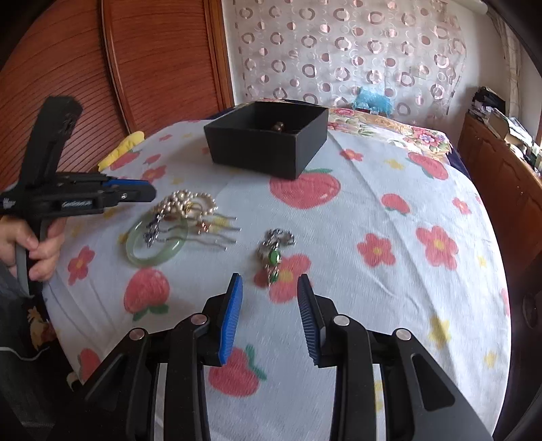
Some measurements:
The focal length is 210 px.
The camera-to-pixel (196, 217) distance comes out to 19.8 cm.
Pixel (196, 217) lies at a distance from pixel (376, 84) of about 206.2 cm.
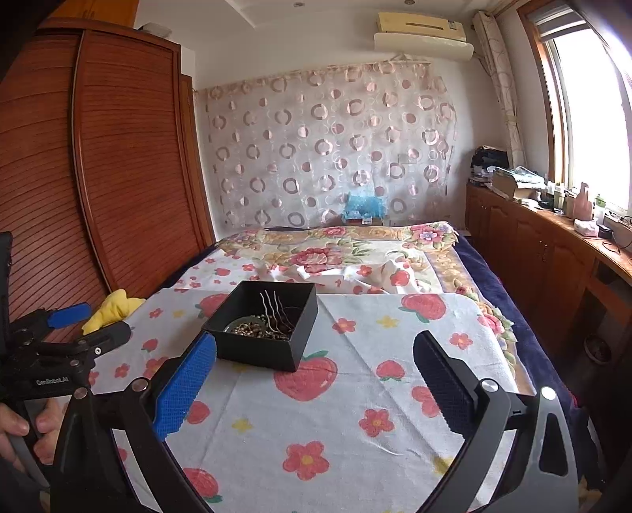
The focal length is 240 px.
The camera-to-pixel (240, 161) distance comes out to 200.8 cm.
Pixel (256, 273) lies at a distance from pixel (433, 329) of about 92.0 cm.
